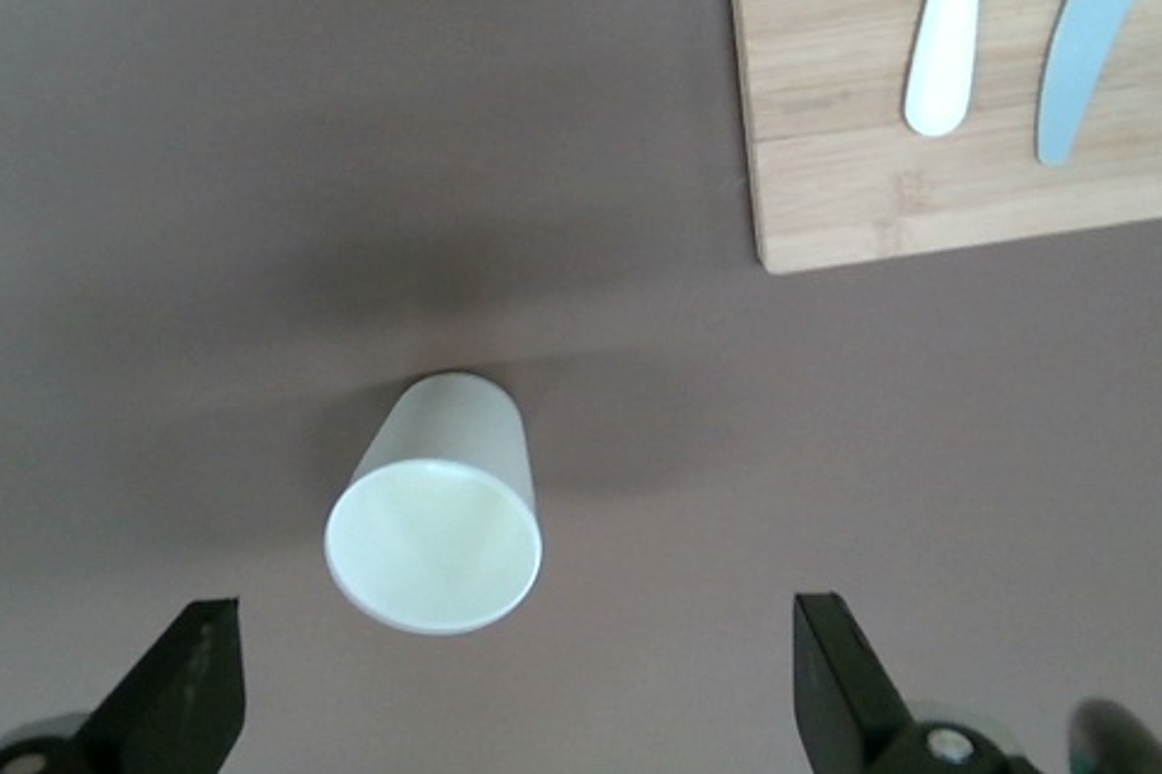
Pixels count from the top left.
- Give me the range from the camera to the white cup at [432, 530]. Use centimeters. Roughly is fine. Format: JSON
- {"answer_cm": 38}
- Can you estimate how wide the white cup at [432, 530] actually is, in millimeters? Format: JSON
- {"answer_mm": 74}
